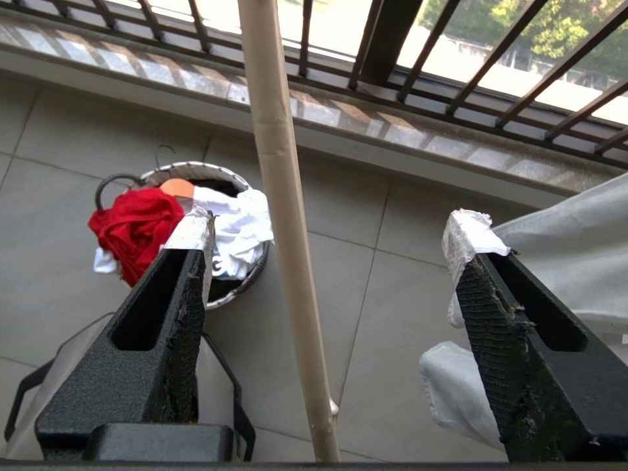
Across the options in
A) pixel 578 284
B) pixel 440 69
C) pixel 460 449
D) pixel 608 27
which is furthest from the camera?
pixel 460 449

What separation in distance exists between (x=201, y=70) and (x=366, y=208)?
61.5 centimetres

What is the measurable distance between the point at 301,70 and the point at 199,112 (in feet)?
1.144

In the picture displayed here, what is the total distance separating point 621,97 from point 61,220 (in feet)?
4.951

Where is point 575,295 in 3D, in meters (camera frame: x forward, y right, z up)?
(0.546, 0.327, -0.075)

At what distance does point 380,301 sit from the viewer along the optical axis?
4.224 ft

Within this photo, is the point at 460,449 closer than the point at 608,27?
No

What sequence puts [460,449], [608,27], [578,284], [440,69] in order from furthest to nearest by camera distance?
[460,449], [440,69], [608,27], [578,284]

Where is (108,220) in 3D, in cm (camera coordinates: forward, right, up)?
(89.1, -43.9, 3.1)

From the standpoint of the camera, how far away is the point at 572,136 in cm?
106.3

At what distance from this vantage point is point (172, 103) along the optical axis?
120.5 cm

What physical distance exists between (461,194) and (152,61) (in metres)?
0.965

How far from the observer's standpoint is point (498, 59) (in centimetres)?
89.2

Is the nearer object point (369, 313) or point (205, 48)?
point (205, 48)

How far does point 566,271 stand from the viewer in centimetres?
60.3

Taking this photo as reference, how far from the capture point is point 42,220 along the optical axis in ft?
4.225

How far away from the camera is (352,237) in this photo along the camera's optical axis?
1316 mm

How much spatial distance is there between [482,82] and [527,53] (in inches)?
5.32

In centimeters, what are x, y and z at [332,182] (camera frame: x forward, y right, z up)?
(133.9, 5.6, 16.6)

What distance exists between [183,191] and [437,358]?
64.9 centimetres

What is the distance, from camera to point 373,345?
1.269 m

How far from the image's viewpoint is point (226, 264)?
948 millimetres

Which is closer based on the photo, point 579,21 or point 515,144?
point 579,21
